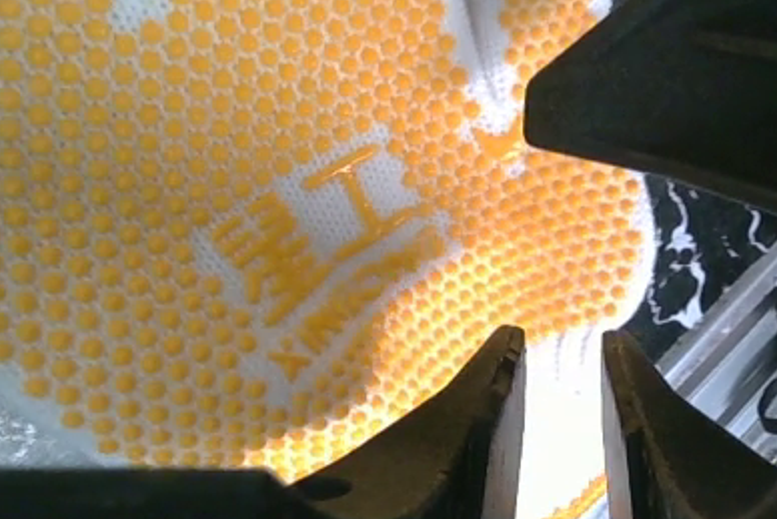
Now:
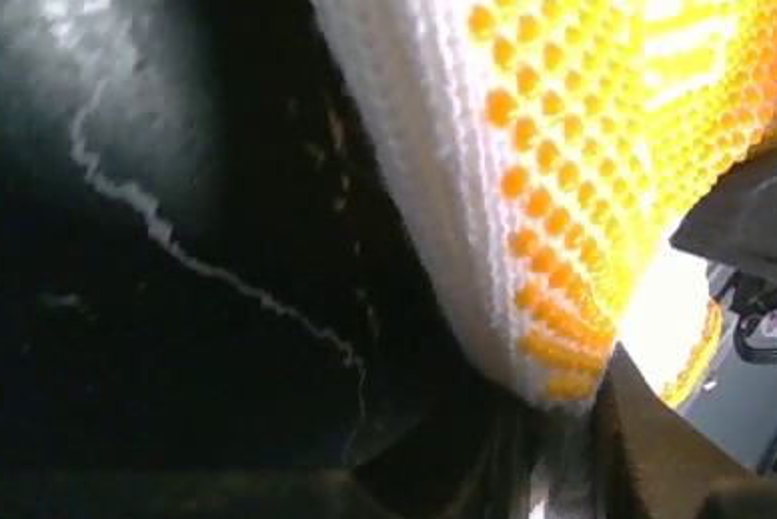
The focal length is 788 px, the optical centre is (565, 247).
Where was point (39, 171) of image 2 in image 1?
out of view
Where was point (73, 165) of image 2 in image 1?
out of view
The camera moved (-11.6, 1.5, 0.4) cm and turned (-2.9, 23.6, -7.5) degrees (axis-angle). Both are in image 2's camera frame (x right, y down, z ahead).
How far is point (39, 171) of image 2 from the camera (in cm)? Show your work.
Match in image 1: out of view, so can't triangulate
Estimated depth: about 6.1 cm
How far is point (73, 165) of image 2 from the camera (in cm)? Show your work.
Match in image 1: out of view, so can't triangulate
Estimated depth: about 6.3 cm
